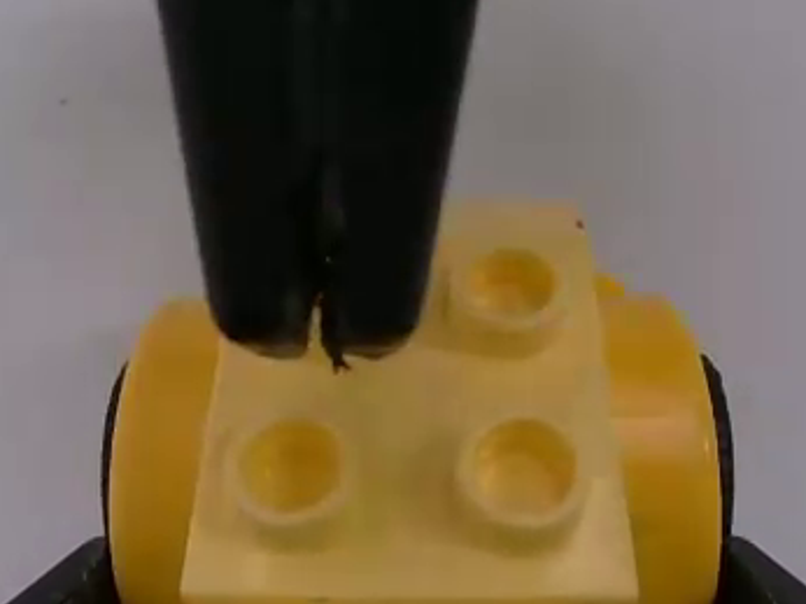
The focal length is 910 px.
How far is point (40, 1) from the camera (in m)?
0.175
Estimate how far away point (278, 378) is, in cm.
7.2
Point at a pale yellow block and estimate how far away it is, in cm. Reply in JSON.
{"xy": [348, 500], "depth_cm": 6.4}
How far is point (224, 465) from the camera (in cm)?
6.8
